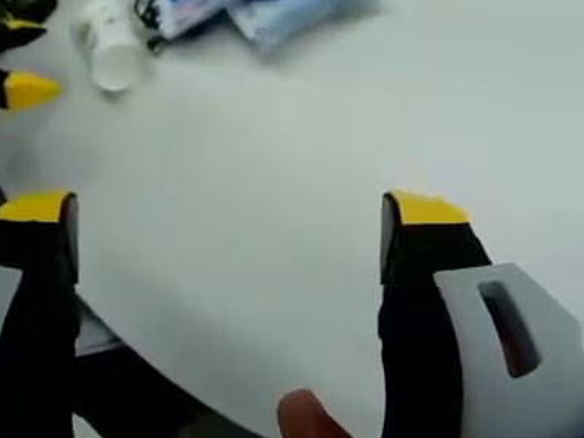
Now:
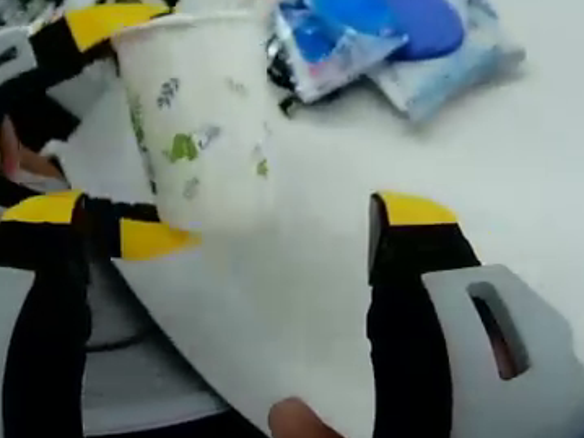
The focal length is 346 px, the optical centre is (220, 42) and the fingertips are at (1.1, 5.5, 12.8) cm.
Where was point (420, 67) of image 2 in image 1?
[276, 4]
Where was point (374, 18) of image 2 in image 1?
out of view
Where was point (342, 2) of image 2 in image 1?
out of view
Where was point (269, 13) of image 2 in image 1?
out of view
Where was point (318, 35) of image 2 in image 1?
out of view
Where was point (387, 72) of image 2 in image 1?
[244, 9]
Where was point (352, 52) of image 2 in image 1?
out of view
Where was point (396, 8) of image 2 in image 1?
out of view
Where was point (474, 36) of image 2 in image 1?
out of view
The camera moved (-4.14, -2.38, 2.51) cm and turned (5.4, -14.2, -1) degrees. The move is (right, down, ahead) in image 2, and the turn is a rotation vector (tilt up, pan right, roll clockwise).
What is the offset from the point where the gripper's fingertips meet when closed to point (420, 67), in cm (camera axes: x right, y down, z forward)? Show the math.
In image 1: (276, 4)
Lens distortion: too large to triangulate
Estimated depth ≈ 23.7 cm
Right of the camera ≈ 15.6 cm
Down from the camera ≈ 2.0 cm
From the fingertips = (right, down, depth) - fingertips = (15.6, 2.0, 23.7) - (1.1, 5.5, 12.8) = (14.5, -3.5, 10.9) cm
Would closing now pinch that exact spot? no
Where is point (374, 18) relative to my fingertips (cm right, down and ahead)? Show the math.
In image 1: out of view, so can't triangulate
Estimated depth ≈ 27.5 cm
Right of the camera ≈ 13.3 cm
Down from the camera ≈ -2.0 cm
From the fingertips = (right, down, depth) - fingertips = (13.3, -2.0, 27.5) - (1.1, 5.5, 12.8) = (12.2, -7.5, 14.7) cm
Would closing now pinch that exact spot? no
